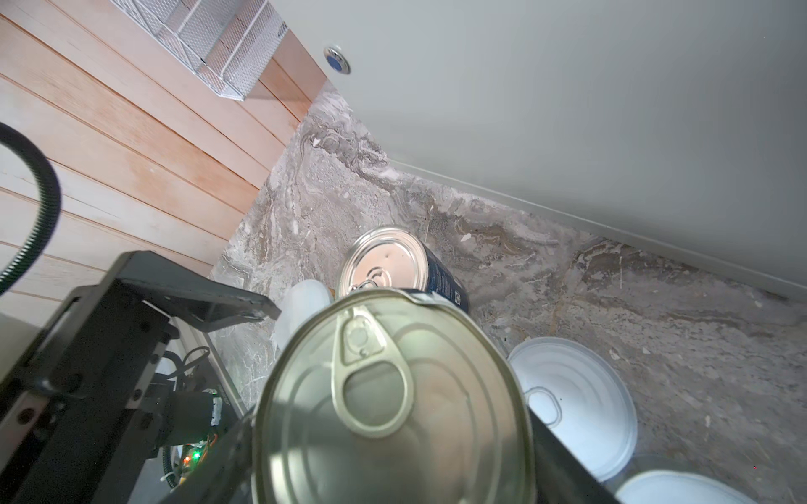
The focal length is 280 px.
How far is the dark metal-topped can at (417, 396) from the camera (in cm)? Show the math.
Physical size: about 7.1 cm
Opposite edges: (261, 396), (522, 396)
Size in pixels = 522 - 261 = 261 px
Distance = focal length * physical size / size in pixels = 280 * 7.1 / 261 = 7.6 cm
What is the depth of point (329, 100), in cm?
59.8
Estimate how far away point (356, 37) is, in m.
0.21
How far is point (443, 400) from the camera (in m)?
0.07
